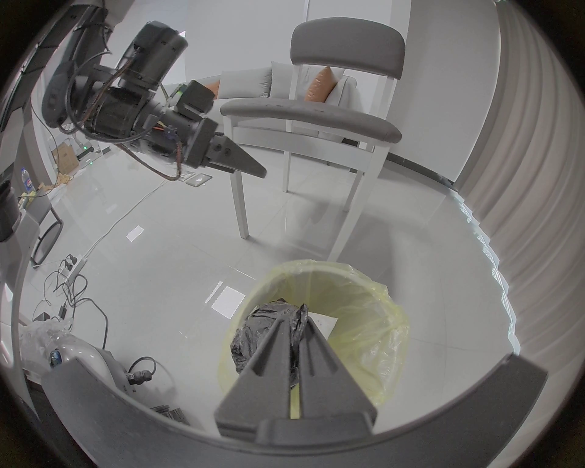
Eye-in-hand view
Prompt: please estimate depth for the point at x=371, y=202
I need it in cm. Just the number.
Response: 85.9

Prompt: distance camera the point at x=248, y=214
I need it in cm. Just the number.
Response: 68.9

Prompt: Distance from camera to the point at x=391, y=289 minus distance to the point at x=203, y=310: what is it (cm)? Just the number.
Response: 9.8

Prompt: Range to the point at x=314, y=141 (cm)? Just the number.
Response: 27.6

Prompt: Can you estimate how far the point at x=203, y=310 is from the point at x=371, y=202 (cm)? Just the number.
Response: 94.9

Prompt: how far between the point at x=423, y=244 and the point at x=391, y=289
I need it in cm. Just the number.
Response: 38.5

Prompt: how far the point at x=190, y=230 from the point at x=314, y=141
I need it in cm. Just the number.
Response: 58.2

Prompt: does the point at x=423, y=244 sit further than 200 centimetres away from the lens
Yes or no?
Response: No

